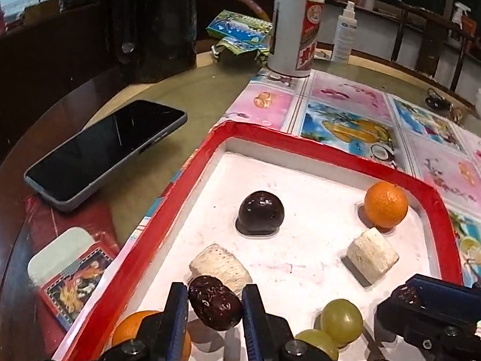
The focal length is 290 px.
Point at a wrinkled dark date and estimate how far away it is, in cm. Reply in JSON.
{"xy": [216, 305], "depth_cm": 10.9}
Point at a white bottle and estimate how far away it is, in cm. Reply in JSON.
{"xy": [297, 13], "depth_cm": 34.2}
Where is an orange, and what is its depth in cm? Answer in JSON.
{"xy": [386, 202], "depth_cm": 18.3}
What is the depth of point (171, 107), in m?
0.297
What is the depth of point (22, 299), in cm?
15.9
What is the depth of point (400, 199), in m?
0.183
